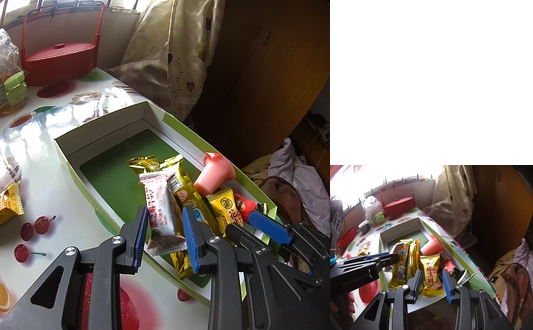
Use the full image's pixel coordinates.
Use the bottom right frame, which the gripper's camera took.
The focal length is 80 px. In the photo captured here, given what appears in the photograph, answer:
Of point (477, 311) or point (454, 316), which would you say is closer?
point (477, 311)

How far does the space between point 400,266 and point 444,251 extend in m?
0.10

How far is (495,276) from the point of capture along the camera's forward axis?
0.45 metres

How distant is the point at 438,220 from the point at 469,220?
25.5cm

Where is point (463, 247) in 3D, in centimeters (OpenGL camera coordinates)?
(29.6, 3.5, -66.9)

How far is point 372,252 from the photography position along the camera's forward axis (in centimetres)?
21.5

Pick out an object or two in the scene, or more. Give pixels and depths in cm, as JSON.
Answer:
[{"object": "yellow glossy pillow packet", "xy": [432, 272], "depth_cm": 12.8}, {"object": "long gold foil packets", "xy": [404, 264], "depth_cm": 15.1}, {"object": "pink tapered plastic jelly cup", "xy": [431, 246], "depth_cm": 15.8}, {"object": "red-and-black sachet", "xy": [449, 266], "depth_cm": 13.4}]

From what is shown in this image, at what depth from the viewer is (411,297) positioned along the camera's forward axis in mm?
67

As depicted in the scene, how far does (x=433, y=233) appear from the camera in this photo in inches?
7.78

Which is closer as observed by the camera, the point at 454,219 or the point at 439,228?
the point at 439,228

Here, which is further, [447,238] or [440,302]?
[447,238]

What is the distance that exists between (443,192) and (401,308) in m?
0.78

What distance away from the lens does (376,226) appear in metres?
0.36

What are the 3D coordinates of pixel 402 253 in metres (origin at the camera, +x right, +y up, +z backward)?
(-0.063, -0.005, -0.164)

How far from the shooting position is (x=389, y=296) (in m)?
0.06

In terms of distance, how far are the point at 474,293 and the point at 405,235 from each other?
243 mm

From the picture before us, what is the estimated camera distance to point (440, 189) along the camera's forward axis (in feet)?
1.76

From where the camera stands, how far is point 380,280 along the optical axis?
114mm
